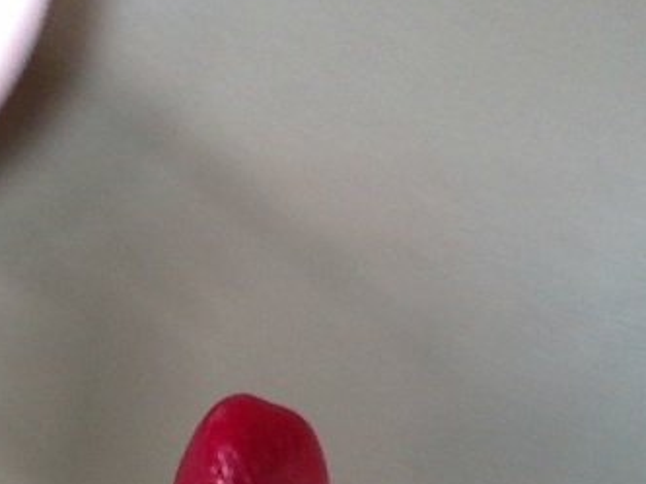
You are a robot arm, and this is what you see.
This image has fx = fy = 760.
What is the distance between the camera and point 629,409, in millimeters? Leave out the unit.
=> 264
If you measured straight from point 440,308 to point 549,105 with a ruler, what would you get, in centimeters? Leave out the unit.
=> 7.3
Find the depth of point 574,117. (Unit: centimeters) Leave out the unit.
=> 24.4
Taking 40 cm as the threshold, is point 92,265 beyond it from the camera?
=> no
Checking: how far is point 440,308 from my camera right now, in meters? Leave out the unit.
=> 0.258
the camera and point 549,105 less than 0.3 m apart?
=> yes
